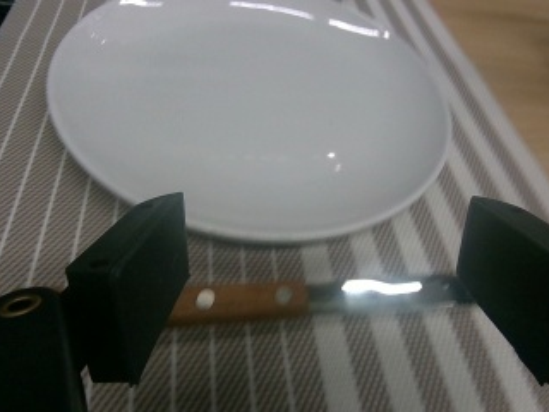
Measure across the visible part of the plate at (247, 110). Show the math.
Real size ≈ 18.8 cm
Edges: (54, 121), (448, 121)
Size in pixels = 448 - 54 = 394 px
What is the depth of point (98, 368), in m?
0.069
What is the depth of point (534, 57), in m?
0.294
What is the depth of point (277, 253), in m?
0.157
